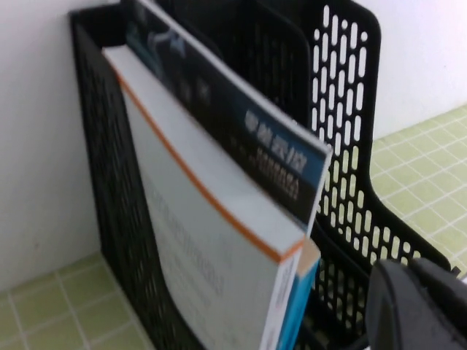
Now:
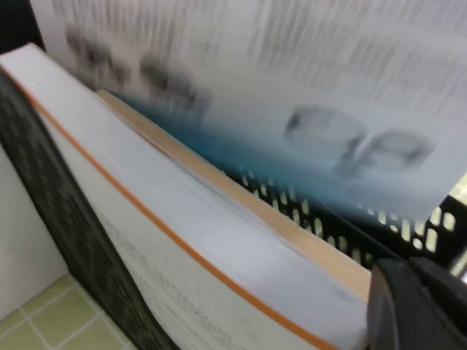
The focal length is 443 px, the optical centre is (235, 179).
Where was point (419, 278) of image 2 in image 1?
on the gripper
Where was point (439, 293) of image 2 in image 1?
on the gripper
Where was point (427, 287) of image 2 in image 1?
on the gripper
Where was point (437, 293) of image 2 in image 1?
on the gripper
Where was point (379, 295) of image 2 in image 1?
on the gripper
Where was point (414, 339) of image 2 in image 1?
on the gripper
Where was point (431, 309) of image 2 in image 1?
on the gripper
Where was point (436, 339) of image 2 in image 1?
on the gripper
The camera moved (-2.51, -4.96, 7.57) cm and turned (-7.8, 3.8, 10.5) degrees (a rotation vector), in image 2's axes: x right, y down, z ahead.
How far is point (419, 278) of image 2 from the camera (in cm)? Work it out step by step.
Match in image 1: it moves with the camera, so can't triangulate
Depth by eye ~ 10.1 cm
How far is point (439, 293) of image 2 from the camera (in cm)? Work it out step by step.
Match in image 1: it moves with the camera, so can't triangulate
Depth by eye ~ 9.4 cm
